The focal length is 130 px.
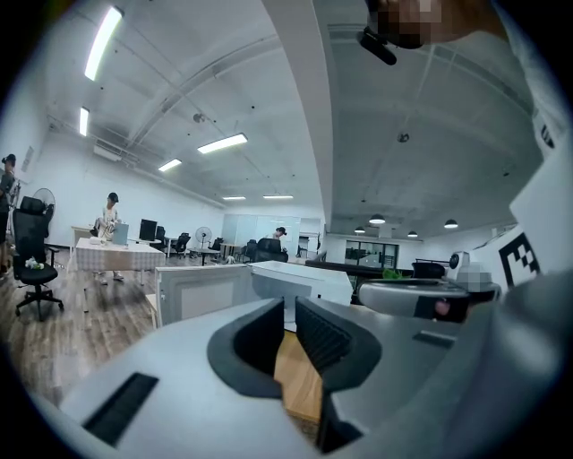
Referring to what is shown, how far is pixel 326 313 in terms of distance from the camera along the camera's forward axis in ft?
0.246

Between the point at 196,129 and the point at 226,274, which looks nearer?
the point at 226,274

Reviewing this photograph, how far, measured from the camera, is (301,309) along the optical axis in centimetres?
9.6

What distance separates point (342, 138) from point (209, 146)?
2.375 m

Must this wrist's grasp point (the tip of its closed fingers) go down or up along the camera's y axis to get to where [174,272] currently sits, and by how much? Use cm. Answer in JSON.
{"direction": "down", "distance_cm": 6.0}

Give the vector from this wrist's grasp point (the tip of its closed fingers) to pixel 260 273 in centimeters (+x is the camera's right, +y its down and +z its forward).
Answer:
(-11.9, 12.6, 42.3)

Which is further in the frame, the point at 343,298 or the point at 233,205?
the point at 233,205

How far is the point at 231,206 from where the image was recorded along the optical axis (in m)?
5.473

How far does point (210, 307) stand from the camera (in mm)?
402

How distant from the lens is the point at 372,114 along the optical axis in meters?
1.321

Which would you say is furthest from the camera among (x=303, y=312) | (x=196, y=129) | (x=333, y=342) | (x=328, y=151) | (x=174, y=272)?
(x=196, y=129)

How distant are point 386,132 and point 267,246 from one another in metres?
2.436

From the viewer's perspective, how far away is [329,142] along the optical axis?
1.167 metres

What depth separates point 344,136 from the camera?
1.805m

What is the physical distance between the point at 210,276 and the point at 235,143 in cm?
246.0

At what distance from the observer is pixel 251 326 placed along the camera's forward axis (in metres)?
0.068

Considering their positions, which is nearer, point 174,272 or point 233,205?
point 174,272

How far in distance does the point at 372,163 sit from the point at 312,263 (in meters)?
2.445

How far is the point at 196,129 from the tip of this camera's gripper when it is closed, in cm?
349.7

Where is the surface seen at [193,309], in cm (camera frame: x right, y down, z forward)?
(-29.7, 25.3, 34.4)

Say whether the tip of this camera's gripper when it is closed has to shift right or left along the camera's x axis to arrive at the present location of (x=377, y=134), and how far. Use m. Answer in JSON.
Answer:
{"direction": "right", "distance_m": 1.377}

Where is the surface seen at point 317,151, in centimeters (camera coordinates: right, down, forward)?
(32.0, -84.1, 130.3)

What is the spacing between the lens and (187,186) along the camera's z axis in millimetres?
3953

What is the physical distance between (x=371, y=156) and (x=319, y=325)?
2.850m

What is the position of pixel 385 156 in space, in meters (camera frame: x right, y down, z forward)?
(1.764, -1.326, 1.946)

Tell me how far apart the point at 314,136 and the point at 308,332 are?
55.51 inches

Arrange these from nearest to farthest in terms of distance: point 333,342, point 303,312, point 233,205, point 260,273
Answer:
point 333,342, point 303,312, point 260,273, point 233,205
